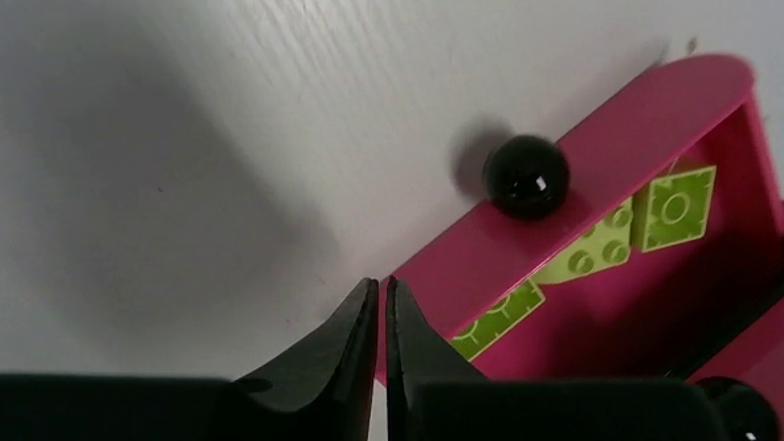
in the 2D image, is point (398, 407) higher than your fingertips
no
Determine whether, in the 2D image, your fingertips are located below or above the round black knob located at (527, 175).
below
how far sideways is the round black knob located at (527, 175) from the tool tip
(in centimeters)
right: 4.8 cm
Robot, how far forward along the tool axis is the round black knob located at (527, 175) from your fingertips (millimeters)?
44 mm
